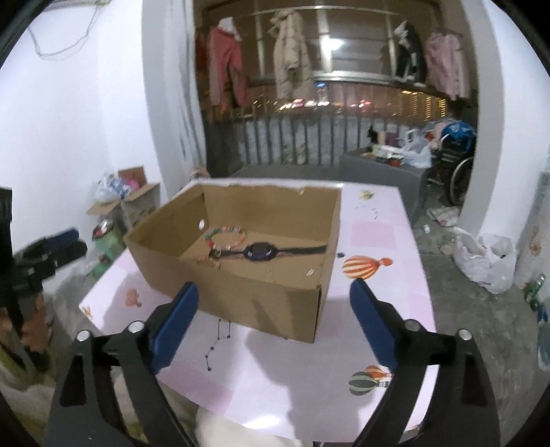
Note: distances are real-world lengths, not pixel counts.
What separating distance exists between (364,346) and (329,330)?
0.050 m

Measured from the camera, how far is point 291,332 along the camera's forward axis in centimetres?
22.5

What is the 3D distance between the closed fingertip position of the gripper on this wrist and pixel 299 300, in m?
0.066

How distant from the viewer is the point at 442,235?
106.5 centimetres

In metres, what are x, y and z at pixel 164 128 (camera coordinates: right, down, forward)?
(-0.736, -0.679, 1.178)

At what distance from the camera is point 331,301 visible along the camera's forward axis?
0.278 meters

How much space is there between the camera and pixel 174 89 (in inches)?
43.64

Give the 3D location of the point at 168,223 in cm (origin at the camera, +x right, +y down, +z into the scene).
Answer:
(-20.4, -0.9, 37.3)

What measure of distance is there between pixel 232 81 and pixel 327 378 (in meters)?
2.291

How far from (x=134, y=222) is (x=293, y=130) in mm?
1831

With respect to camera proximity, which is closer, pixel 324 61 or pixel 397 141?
pixel 397 141

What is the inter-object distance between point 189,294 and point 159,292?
28.2 centimetres

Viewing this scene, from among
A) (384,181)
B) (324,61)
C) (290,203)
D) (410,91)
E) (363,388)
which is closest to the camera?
(363,388)

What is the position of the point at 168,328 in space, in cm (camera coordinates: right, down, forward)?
(-4.1, 3.9, 6.8)

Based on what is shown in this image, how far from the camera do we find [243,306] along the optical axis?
22.6 centimetres

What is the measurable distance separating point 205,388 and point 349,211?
449 mm

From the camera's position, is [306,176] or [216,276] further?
[306,176]

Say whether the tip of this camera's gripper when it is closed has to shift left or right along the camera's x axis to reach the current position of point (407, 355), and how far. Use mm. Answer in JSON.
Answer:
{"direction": "right", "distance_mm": 42}

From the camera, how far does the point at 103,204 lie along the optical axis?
3.600 ft

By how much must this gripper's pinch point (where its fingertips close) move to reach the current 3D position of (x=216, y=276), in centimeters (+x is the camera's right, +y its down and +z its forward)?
(-6.0, 1.3, 8.0)

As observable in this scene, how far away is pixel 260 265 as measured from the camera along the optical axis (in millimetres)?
362

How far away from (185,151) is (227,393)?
5.099 ft

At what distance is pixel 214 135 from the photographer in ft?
7.527

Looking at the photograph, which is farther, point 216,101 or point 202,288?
point 216,101

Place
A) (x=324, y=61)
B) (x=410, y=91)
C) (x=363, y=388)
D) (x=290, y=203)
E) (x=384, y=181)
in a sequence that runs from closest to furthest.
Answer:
1. (x=363, y=388)
2. (x=290, y=203)
3. (x=384, y=181)
4. (x=410, y=91)
5. (x=324, y=61)

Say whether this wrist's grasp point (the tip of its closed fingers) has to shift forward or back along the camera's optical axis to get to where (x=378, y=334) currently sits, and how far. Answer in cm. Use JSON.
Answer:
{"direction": "back", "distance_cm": 6.1}

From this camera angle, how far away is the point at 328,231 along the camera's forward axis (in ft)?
1.243
